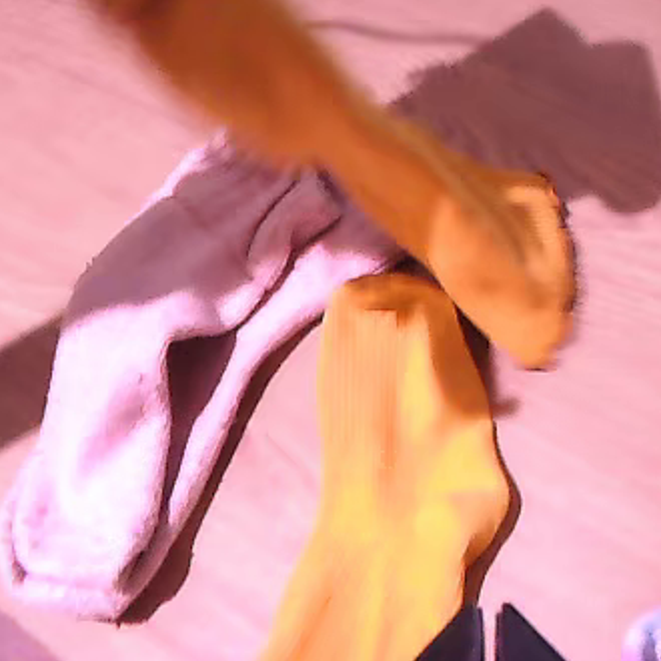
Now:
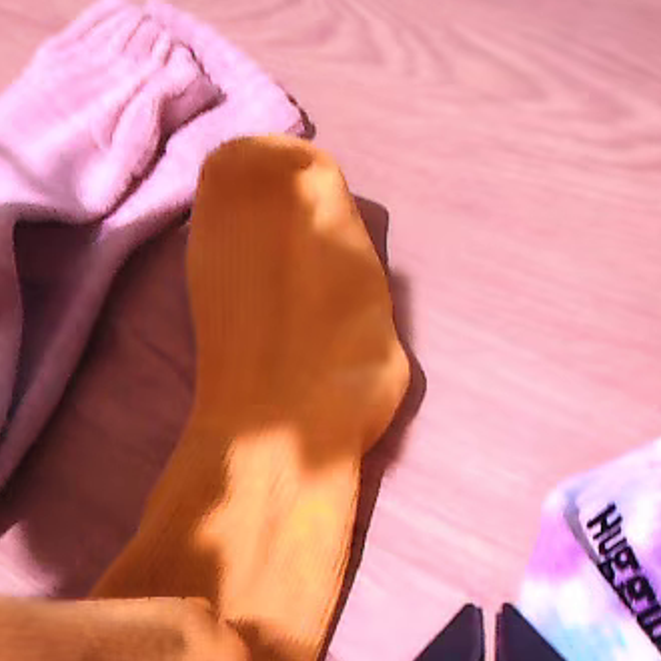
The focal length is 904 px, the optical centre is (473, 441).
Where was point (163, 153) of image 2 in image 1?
[291, 268]
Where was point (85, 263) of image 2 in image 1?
[222, 370]
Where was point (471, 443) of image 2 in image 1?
[560, 565]
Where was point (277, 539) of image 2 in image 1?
[387, 643]
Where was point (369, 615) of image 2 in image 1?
out of view
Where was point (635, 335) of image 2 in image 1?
out of view
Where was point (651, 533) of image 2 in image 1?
out of view
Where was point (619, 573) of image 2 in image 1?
out of view
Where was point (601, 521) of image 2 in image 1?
out of view
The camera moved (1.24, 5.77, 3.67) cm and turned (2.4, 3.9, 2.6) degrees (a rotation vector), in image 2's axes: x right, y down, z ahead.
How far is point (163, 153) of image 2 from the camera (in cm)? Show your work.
In image 1: (291, 268)
Lens distortion: small
Corrected for the turn = (291, 268) rotated by (-2.4, -3.9, -2.6) degrees = (221, 314)
Shift in y = 314 - 153 = 161 px
Pixels from centre = 314 - 441 = -127 px
Depth = (focal length * move down - pixels from centre * move ahead) / shift = (904 * 5.77 - (-127) * 3.67) / 161 = (5216.08 - (-466.09)) / 161 = 5682.17 / 161 = 35.3 cm
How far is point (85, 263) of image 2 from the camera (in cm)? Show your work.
In image 1: (222, 370)
Lens distortion: small
Corrected for the turn = (222, 370) rotated by (-2.4, -3.9, -2.6) degrees = (153, 420)
Shift in y = 420 - 263 = 157 px
Pixels from centre = 420 - 441 = -21 px
Depth = (focal length * move down - pixels from centre * move ahead) / shift = (904 * 5.77 - (-21) * 3.67) / 157 = (5216.08 - (-77.07)) / 157 = 5293.15 / 157 = 33.7 cm
